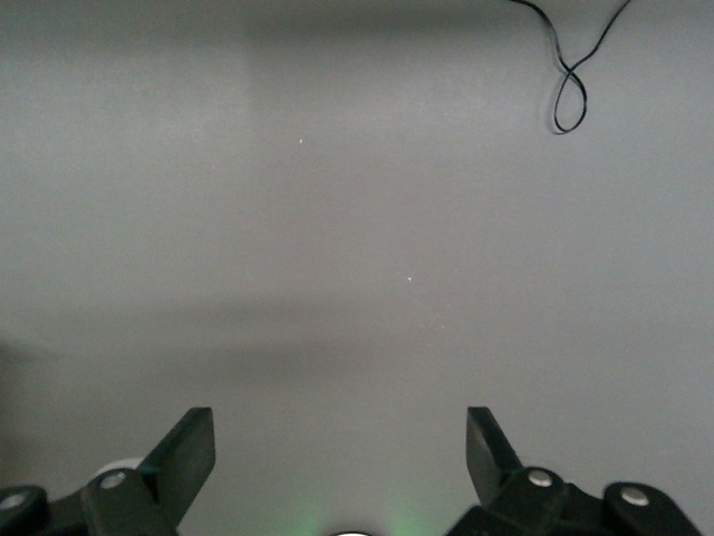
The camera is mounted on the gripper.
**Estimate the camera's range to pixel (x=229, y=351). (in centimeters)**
62.7 centimeters.

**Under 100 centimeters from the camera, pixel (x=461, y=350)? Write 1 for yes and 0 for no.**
1

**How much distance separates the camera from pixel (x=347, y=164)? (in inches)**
22.2 inches.

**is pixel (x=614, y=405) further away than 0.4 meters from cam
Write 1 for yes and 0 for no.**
1

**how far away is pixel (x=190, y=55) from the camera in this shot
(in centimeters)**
53.8 centimeters.

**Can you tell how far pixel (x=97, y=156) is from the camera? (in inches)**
22.4 inches.

